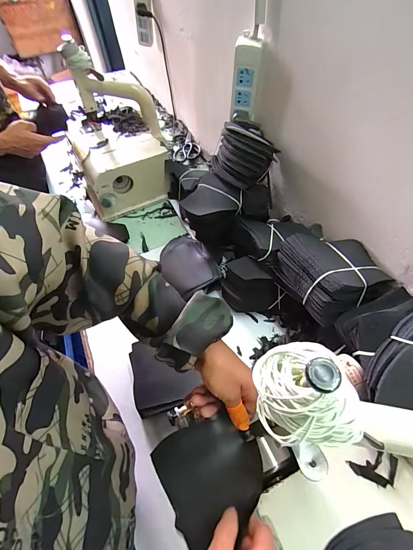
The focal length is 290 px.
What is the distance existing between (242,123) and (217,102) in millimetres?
344

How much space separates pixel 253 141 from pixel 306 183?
0.15m

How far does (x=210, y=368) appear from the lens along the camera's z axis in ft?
1.09

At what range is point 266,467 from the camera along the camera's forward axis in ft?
1.14

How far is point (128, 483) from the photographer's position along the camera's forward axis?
37.9 cm

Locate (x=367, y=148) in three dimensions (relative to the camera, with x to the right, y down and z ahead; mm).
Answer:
(262, -206, 467)

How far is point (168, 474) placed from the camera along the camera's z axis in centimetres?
33.2

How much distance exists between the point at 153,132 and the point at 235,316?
0.60 metres

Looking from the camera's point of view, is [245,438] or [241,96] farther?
[241,96]

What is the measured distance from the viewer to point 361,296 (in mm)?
455

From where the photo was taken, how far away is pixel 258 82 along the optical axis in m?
0.59

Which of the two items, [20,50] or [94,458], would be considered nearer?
[94,458]

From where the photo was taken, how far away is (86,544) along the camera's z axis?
0.28 metres

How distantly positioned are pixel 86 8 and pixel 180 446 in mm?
2702

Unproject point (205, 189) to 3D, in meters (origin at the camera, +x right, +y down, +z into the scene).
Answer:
(-0.003, -0.181, 0.610)

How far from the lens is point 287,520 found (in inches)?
12.54

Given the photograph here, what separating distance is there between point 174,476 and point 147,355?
9.57 inches

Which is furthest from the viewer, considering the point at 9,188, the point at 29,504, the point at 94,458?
the point at 94,458

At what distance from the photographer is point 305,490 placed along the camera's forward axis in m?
0.33

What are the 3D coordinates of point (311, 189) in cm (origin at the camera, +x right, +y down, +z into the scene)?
(22.2, -18.1, 60.5)

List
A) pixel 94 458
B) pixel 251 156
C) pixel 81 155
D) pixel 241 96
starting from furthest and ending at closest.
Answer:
pixel 81 155
pixel 241 96
pixel 251 156
pixel 94 458

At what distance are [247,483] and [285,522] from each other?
5.5 cm

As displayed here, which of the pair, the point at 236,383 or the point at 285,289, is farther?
the point at 285,289
